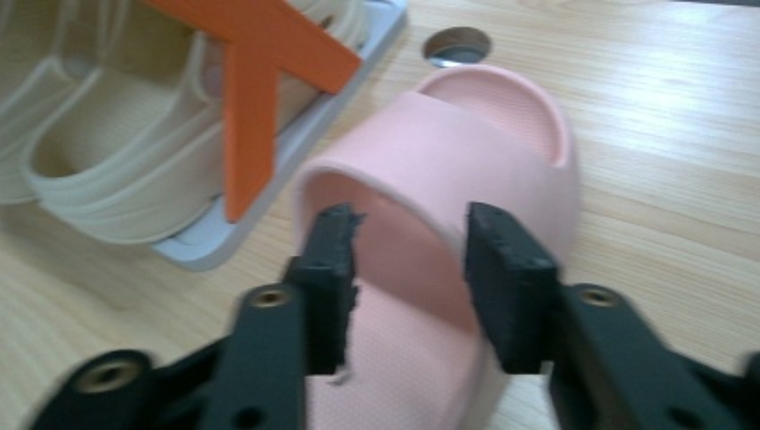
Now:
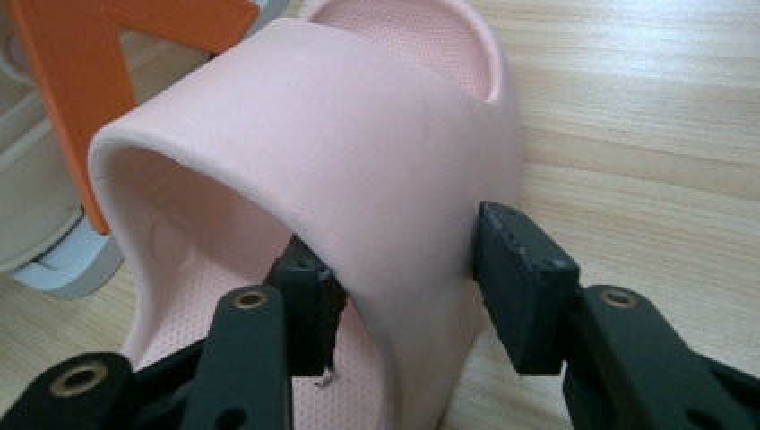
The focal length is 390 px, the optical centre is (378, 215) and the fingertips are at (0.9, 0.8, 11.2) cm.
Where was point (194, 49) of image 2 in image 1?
[311, 86]
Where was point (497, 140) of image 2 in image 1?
[561, 190]
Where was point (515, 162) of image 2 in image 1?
[572, 210]
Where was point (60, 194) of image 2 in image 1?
[202, 187]
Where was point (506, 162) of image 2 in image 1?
[566, 209]
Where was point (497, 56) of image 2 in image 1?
[565, 133]
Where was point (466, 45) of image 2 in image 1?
[540, 121]
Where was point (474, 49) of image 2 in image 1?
[546, 125]
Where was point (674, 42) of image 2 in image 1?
[692, 133]
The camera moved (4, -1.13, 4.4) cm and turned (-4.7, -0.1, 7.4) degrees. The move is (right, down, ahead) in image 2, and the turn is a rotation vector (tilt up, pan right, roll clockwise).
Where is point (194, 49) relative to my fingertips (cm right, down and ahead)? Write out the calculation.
Match in image 1: (311, 86)
Lens distortion: small
With the camera's turn undone = (311, 86) rotated by (4.7, 0.1, -7.4) degrees = (291, 60)
Parallax in x = 291 − 194 = 97 px
Pixels from centre = 291 − 378 = -87 px
Depth = (focal length × move right − pixels from centre × move ahead) ÷ parallax = (390 × 4 − (-87) × 4.4) ÷ 97 = (1560 − (-382.8)) ÷ 97 = 1942.8 ÷ 97 = 20.0 cm
Right of the camera = (x − centre x) × depth ÷ focal length = (194 − 378) × 20.0 ÷ 390 = -9.4 cm
Down from the camera = (y − centre y) × depth ÷ focal length = (49 − 215) × 20.0 ÷ 390 = -8.5 cm
From the fingertips = (right, down, depth) − fingertips = (-9.4, -8.5, 20.0) − (0.9, 0.8, 11.2) = (-10.3, -9.3, 8.8) cm
Between the fingers? no
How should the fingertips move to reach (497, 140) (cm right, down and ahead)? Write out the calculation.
Match in image 1: (561, 190)
Lens distortion: small
With the camera's turn undone = (561, 190) rotated by (4.7, 0.1, -7.4) degrees = (557, 134)
Parallax in x = 557 − 497 = 60 px
Pixels from centre = 557 − 378 = 179 px
Depth = (focal length × move right − pixels from centre × move ahead) ÷ parallax = (390 × 4 − 179 × 4.4) ÷ 60 = (1560 − 787.6) ÷ 60 = 772.4 ÷ 60 = 12.9 cm
Right of the camera = (x − centre x) × depth ÷ focal length = (497 − 378) × 12.9 ÷ 390 = 3.9 cm
Down from the camera = (y − centre y) × depth ÷ focal length = (140 − 215) × 12.9 ÷ 390 = -2.5 cm
From the fingertips = (right, down, depth) − fingertips = (3.9, -2.5, 12.9) − (0.9, 0.8, 11.2) = (3.0, -3.3, 1.7) cm
Between the fingers? no
